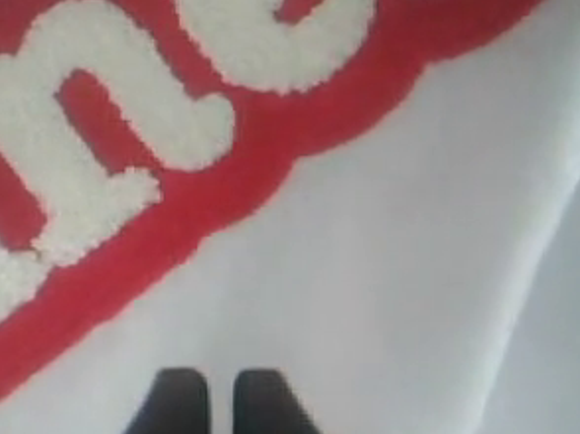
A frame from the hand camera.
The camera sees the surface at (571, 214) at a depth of 209 mm.
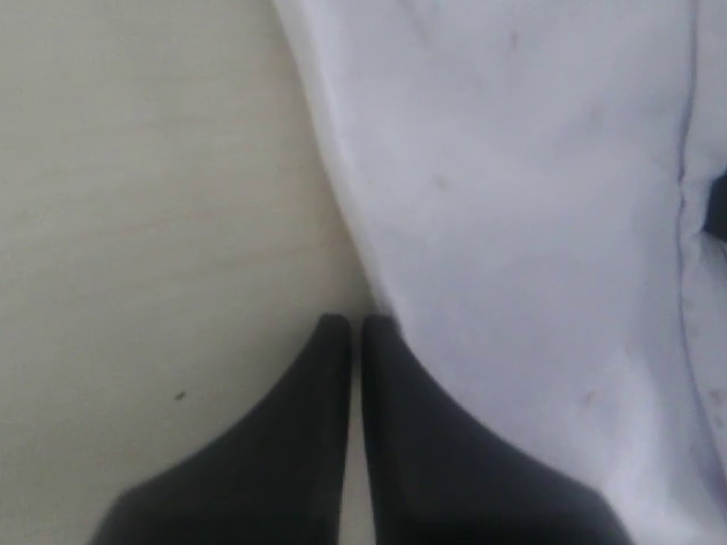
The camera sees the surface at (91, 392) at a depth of 106 mm.
